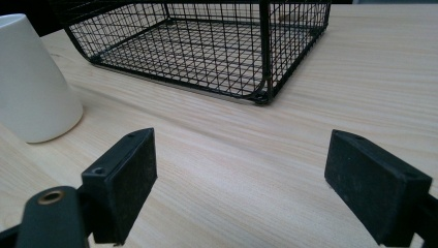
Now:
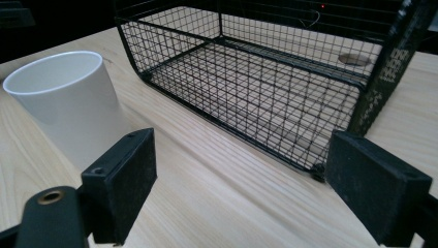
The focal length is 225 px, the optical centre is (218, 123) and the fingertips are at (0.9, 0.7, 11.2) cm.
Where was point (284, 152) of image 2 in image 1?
[226, 88]
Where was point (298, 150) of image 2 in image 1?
[238, 86]
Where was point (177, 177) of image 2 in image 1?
[127, 128]
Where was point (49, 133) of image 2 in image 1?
out of view
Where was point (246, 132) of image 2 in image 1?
[190, 82]
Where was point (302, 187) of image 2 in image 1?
[244, 113]
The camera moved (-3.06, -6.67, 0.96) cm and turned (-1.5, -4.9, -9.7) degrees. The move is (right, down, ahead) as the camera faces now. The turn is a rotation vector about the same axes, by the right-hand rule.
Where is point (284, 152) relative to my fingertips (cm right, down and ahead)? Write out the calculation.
Match in image 1: (226, 88)
Lens distortion: small
Without the rotation = (226, 88) rotated by (1.5, 4.9, 9.7) degrees = (252, 85)
Parallax in y = 85 - 152 = -67 px
Pixels from centre = 85 - 123 = -38 px
Depth = (focal length * move down - pixels from centre * move ahead) / parallax = (225 * (-6.67) - (-38) * 0.96) / (-67) = (-1500.75 - (-36.48)) / (-67) = -1464.27 / (-67) = 21.9 cm
Right of the camera = (x - centre x) * depth / focal length = (284 - 218) * 21.9 / 225 = 6.4 cm
Down from the camera = (y - centre y) * depth / focal length = (152 - 123) * 21.9 / 225 = 2.8 cm
Offset = (right, down, depth) - fingertips = (6.4, 2.8, 21.9) - (0.9, 0.7, 11.2) = (5.5, 2.1, 10.7) cm
Between the fingers? no
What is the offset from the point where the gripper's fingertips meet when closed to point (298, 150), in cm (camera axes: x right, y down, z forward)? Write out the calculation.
Match in image 1: (238, 86)
Lens distortion: small
Without the rotation = (238, 86) rotated by (1.5, 4.9, 9.7) degrees = (264, 85)
Parallax in y = 85 - 150 = -65 px
Pixels from centre = 85 - 123 = -38 px
Depth = (focal length * move down - pixels from centre * move ahead) / parallax = (225 * (-6.67) - (-38) * 0.96) / (-65) = (-1500.75 - (-36.48)) / (-65) = -1464.27 / (-65) = 22.5 cm
Right of the camera = (x - centre x) * depth / focal length = (298 - 218) * 22.5 / 225 = 8.0 cm
Down from the camera = (y - centre y) * depth / focal length = (150 - 123) * 22.5 / 225 = 2.7 cm
Offset = (right, down, depth) - fingertips = (8.0, 2.7, 22.5) - (0.9, 0.7, 11.2) = (7.1, 2.0, 11.3) cm
Between the fingers? no
